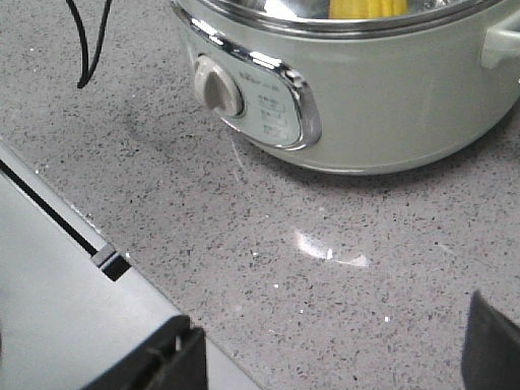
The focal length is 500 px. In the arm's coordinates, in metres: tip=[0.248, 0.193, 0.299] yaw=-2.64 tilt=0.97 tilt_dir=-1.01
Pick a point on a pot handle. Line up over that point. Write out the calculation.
Pot handle: at (504, 42)
Going straight down, the gripper lands: below the image
Offset right in the image ≈ 0.085 m
Offset up in the image ≈ 0.171 m
Image right, in the arm's axes = (cos(yaw), sin(yaw)) = (cos(-2.64), sin(-2.64)) = (-0.877, -0.481)
Image up, in the arm's axes = (-sin(yaw), cos(yaw)) = (0.481, -0.877)
Move = offset right * image right + offset up * image up = 0.085 * (-0.877, -0.481) + 0.171 * (0.481, -0.877) = (0.008, -0.191) m
Target = tip + move = (0.248, 0.193) + (0.008, -0.191) = (0.256, 0.002) m
Length of the move = sqrt(0.008^2 + (-0.191)^2) = 0.191 m
Lined up before moving (within 0.02 m)? 0.191 >= 0.02, so no
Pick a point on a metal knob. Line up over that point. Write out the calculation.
Metal knob: at (217, 92)
Going straight down, the gripper lands: below the image
Offset right in the image ≈ -0.072 m
Offset up in the image ≈ 0.188 m
Image right, in the arm's axes = (cos(yaw), sin(yaw)) = (cos(-2.64), sin(-2.64)) = (-0.877, -0.481)
Image up, in the arm's axes = (-sin(yaw), cos(yaw)) = (0.481, -0.877)
Move = offset right * image right + offset up * image up = -0.072 * (-0.877, -0.481) + 0.188 * (0.481, -0.877) = (0.154, -0.130) m
Target = tip + move = (0.248, 0.193) + (0.154, -0.130) = (0.402, 0.063) m
Length of the move = sqrt(0.154^2 + (-0.130)^2) = 0.202 m
Lined up before moving (within 0.02 m)? 0.202 >= 0.02, so no
